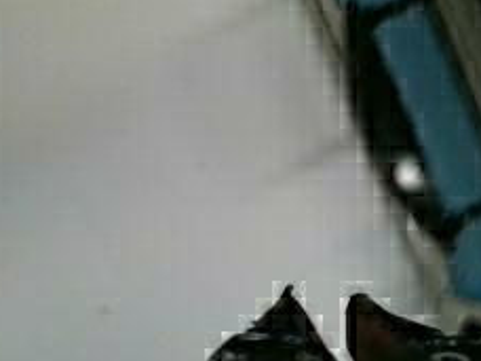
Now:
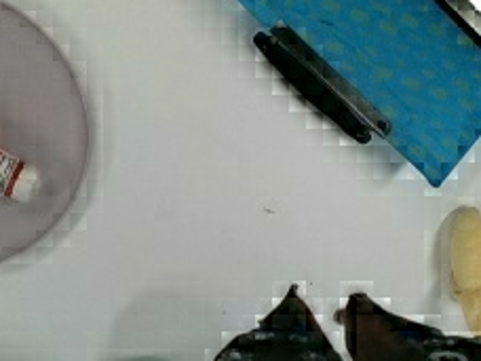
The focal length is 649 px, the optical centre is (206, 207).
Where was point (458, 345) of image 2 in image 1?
on the gripper
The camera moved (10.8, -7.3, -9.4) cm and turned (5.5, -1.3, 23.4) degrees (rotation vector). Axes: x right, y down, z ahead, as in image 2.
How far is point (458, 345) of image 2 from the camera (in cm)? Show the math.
In image 1: it moves with the camera, so can't triangulate
Estimated depth ≈ 13.7 cm
